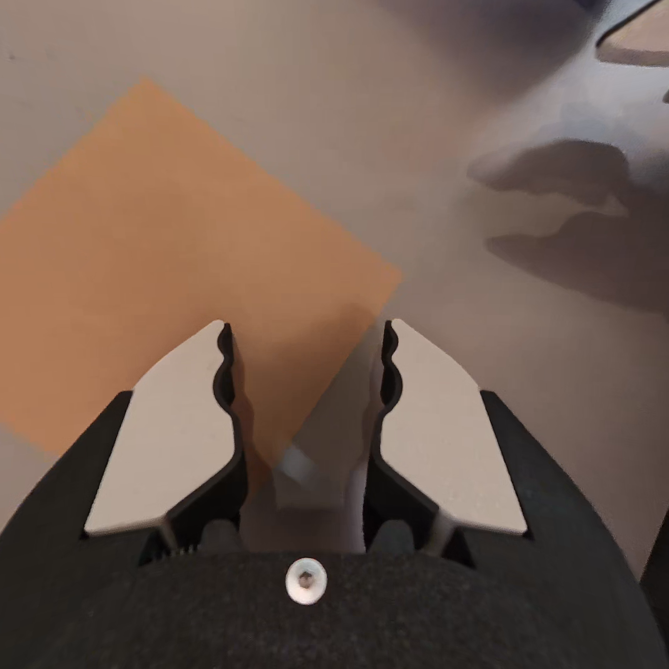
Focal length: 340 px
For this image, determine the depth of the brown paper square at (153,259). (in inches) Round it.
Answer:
Roughly 6 in.
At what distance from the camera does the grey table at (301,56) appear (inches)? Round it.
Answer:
7 in or so.
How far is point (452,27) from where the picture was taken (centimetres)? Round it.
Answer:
It's roughly 20 cm from the lens.
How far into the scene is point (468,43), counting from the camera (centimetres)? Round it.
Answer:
Depth: 20 cm.
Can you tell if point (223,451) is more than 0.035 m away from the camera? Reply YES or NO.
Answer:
YES
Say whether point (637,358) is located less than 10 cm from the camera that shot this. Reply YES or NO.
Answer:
NO
